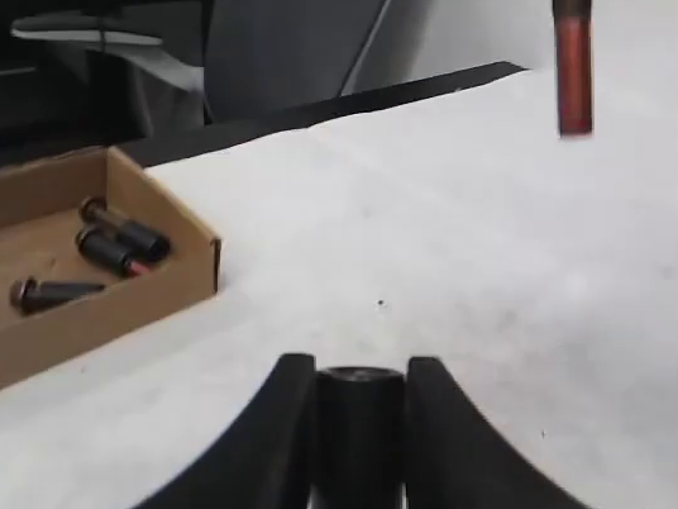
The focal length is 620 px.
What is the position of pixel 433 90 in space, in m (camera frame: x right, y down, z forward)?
(0.114, -0.198, 0.747)

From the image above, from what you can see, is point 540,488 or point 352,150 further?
point 352,150

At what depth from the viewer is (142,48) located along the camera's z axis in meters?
1.202

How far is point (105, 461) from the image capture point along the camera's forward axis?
0.299 m

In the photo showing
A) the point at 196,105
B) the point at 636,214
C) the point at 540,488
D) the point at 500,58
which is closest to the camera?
the point at 540,488

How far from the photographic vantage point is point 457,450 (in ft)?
0.274

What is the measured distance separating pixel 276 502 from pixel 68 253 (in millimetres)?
399

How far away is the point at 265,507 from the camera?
70 millimetres

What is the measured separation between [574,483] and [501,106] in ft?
1.654

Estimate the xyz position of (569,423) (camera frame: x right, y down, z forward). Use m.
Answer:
(0.122, 0.089, 0.332)

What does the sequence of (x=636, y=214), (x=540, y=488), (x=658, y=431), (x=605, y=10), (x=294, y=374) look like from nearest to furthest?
(x=540, y=488)
(x=294, y=374)
(x=658, y=431)
(x=636, y=214)
(x=605, y=10)

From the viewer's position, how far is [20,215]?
1.481ft

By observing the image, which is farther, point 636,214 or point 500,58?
point 500,58

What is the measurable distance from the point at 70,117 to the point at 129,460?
6.810ft

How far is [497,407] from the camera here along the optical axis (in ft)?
1.110

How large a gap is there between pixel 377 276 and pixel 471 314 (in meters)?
0.069

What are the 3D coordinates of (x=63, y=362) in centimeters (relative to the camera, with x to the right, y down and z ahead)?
(-15.0, 5.9, 34.9)

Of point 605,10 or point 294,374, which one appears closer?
point 294,374

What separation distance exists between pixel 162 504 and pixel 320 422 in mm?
48

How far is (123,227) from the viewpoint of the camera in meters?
0.428

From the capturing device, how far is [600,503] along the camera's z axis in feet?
0.962

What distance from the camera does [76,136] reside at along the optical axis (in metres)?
2.117

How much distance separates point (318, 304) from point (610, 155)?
38.1cm
